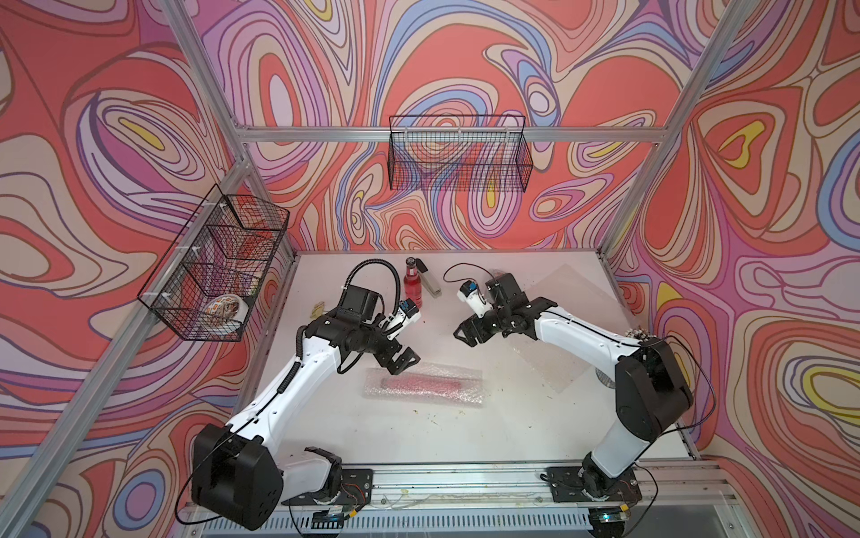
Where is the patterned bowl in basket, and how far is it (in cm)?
(226, 313), 73.2 cm
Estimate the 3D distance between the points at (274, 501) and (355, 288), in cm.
34.9
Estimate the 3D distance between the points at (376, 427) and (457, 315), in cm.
40.7
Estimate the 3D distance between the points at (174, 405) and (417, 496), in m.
0.569
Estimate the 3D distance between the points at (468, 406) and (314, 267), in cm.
78.4
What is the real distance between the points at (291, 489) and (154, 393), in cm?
37.4
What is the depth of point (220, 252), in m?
0.816
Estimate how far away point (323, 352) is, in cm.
52.5
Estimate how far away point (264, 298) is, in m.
1.088
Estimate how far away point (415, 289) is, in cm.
99.9
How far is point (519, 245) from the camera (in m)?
1.260
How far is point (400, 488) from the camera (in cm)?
75.7
